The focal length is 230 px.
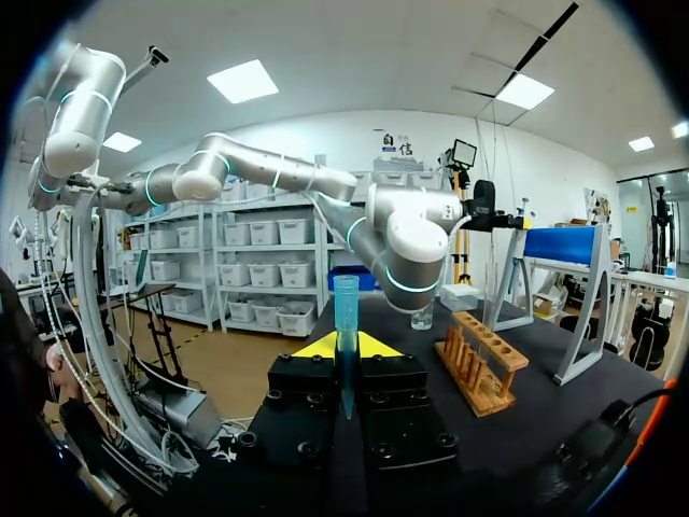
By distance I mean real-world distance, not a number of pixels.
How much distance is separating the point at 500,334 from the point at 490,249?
7.841 ft

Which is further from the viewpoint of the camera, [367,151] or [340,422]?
[367,151]

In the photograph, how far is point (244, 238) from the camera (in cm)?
215.7

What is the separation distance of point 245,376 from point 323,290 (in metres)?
1.04

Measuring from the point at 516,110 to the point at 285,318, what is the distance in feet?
12.02

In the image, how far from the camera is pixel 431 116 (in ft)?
7.92

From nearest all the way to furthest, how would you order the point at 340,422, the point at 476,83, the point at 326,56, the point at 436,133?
1. the point at 340,422
2. the point at 326,56
3. the point at 476,83
4. the point at 436,133

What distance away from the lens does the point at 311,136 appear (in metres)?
2.52

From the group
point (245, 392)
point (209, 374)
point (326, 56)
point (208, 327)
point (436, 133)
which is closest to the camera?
point (245, 392)

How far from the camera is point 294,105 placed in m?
2.27

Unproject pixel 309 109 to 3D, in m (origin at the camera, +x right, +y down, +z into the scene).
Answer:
(-0.493, -1.767, 2.404)

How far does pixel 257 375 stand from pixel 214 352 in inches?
23.90

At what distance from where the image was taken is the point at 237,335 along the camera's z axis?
6.922 feet

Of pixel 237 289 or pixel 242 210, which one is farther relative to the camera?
pixel 242 210

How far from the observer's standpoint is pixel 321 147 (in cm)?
252.5

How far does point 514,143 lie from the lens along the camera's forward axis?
2.36 metres

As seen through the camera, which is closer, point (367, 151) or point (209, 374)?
point (209, 374)

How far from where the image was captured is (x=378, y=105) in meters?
2.34

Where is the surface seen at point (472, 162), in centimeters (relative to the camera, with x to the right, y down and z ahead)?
(111.2, -80.8, 172.8)

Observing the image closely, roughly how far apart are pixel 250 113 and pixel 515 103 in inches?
131.03

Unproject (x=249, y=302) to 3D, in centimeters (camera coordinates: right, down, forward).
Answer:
(-107.6, 54.6, 224.3)

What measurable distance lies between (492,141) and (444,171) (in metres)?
1.37

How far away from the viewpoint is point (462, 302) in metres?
0.68
